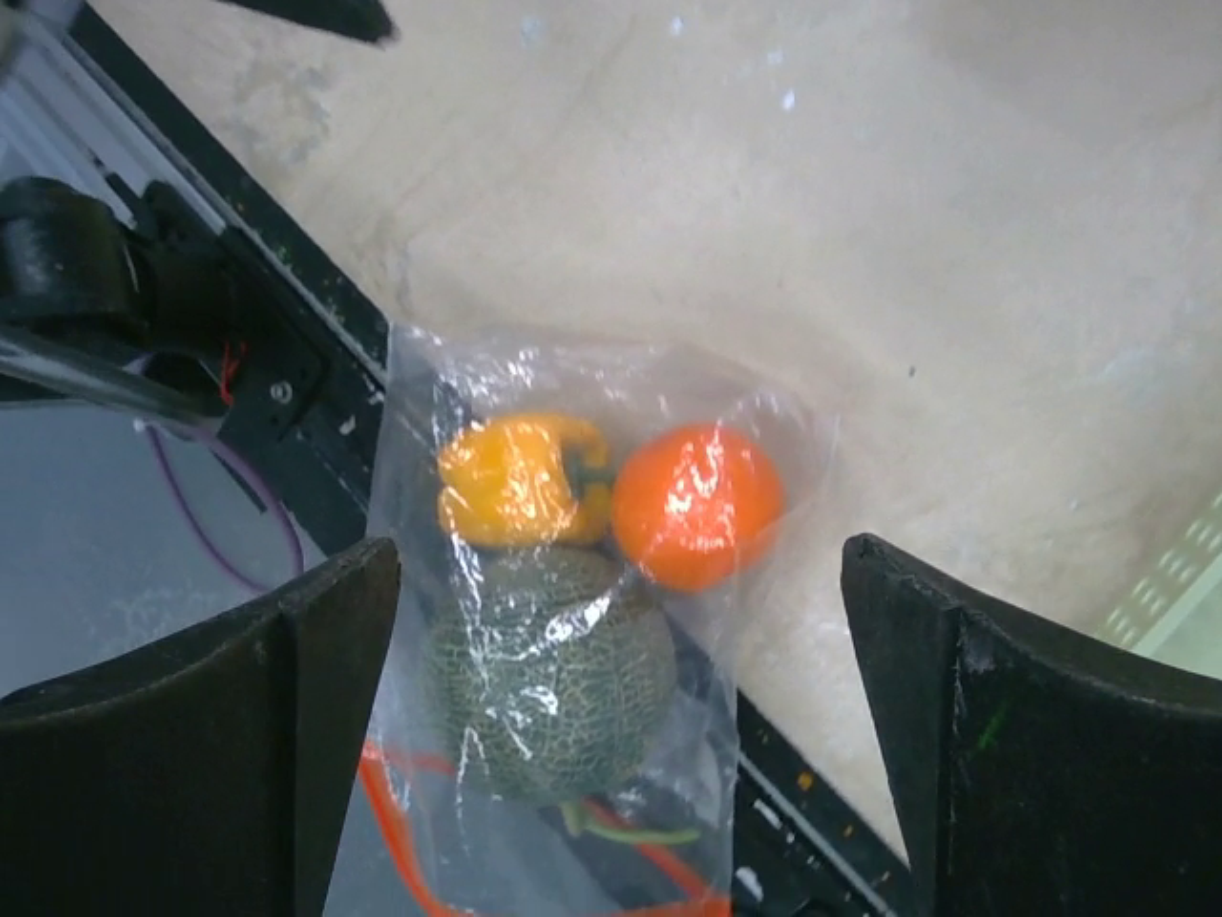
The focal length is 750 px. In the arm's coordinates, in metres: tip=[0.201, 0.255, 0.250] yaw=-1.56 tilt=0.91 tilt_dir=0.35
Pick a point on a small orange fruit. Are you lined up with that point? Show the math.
Small orange fruit: pixel (697, 501)
Going straight down, the gripper lands at: (814, 477)
Offset right in the picture ≈ -0.035 m
Offset up in the picture ≈ -0.007 m
Picture right, in the arm's axes = (cos(yaw), sin(yaw)) = (cos(-1.56), sin(-1.56)) = (0.011, -1.000)
Picture up, in the arm's axes = (-sin(yaw), cos(yaw)) = (1.000, 0.011)
Move = offset right × picture right + offset up × picture up = -0.035 × (0.011, -1.000) + (-0.007) × (1.000, 0.011) = (-0.007, 0.035) m
Target = tip + move = (0.201, 0.255) + (-0.007, 0.035) = (0.194, 0.290) m
Distance to move = √((-0.007)² + 0.035²) = 0.036 m
Lined up (within 0.02 m)? 0.036 ≥ 0.02, so no
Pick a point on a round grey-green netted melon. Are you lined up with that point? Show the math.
Round grey-green netted melon: pixel (548, 663)
Going straight down, the gripper lands at: (814, 477)
Offset right in the picture ≈ -0.092 m
Offset up in the picture ≈ -0.075 m
Picture right, in the arm's axes = (cos(yaw), sin(yaw)) = (cos(-1.56), sin(-1.56)) = (0.011, -1.000)
Picture up, in the arm's axes = (-sin(yaw), cos(yaw)) = (1.000, 0.011)
Move = offset right × picture right + offset up × picture up = -0.092 × (0.011, -1.000) + (-0.075) × (1.000, 0.011) = (-0.076, 0.091) m
Target = tip + move = (0.201, 0.255) + (-0.076, 0.091) = (0.125, 0.346) m
Distance to move = √((-0.076)² + 0.091²) = 0.119 m
Lined up (within 0.02 m)? 0.119 ≥ 0.02, so no
